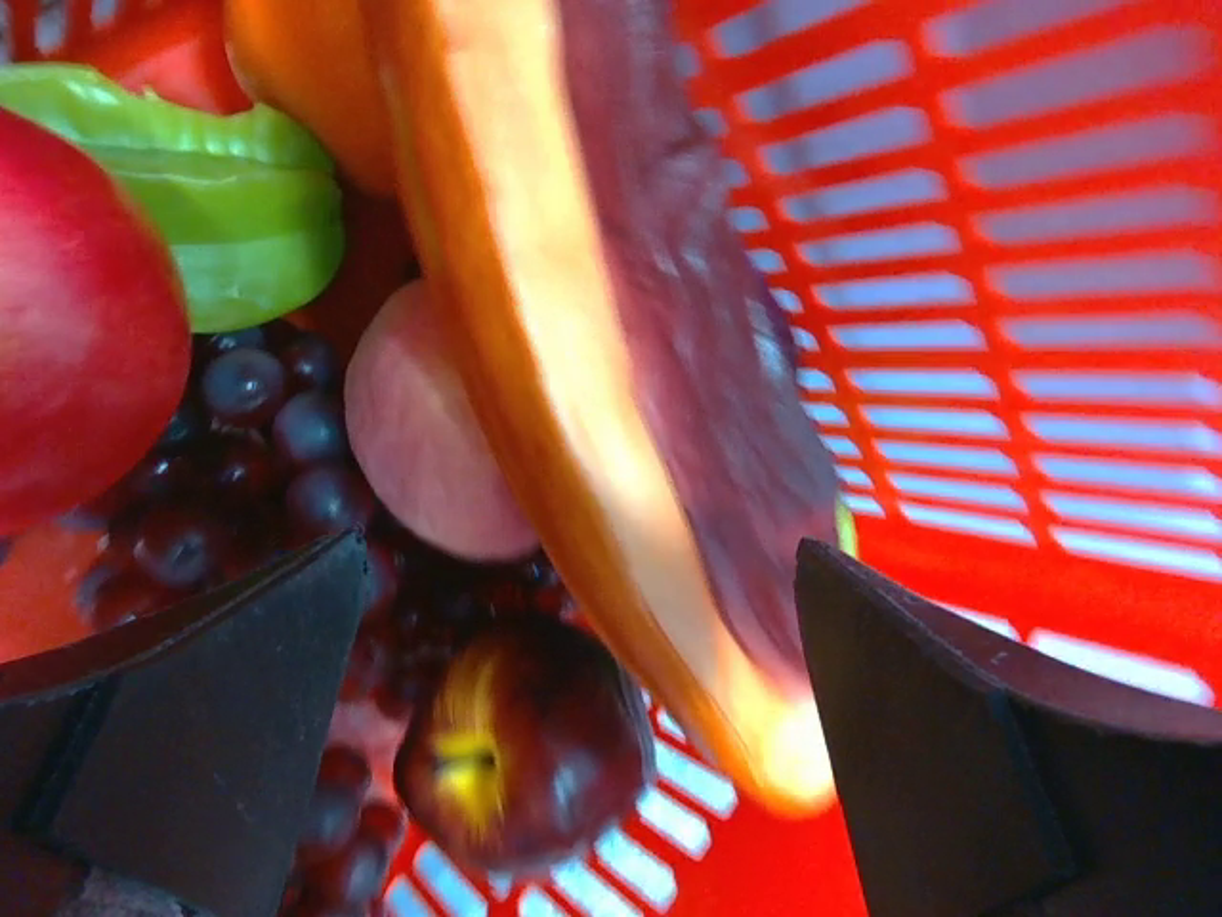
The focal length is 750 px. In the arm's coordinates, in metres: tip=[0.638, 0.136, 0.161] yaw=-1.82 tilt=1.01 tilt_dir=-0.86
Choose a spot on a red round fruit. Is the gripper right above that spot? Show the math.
Red round fruit: pixel (96, 342)
Where the gripper would land: (578, 552)
Gap right in the image ~ -0.074 m
Gap up in the image ~ 0.040 m
Image right, in the arm's axes = (cos(yaw), sin(yaw)) = (cos(-1.82), sin(-1.82)) = (-0.247, -0.969)
Image up, in the arm's axes = (-sin(yaw), cos(yaw)) = (0.969, -0.247)
Move = gap right * image right + gap up * image up = -0.074 * (-0.247, -0.969) + 0.040 * (0.969, -0.247) = (0.057, 0.062) m
Goal = tip + move = (0.638, 0.136) + (0.057, 0.062) = (0.695, 0.198) m
Length of the move = sqrt(0.057**2 + 0.062**2) = 0.084 m
Lined up (within 0.02 m)? 0.084 >= 0.02, so no
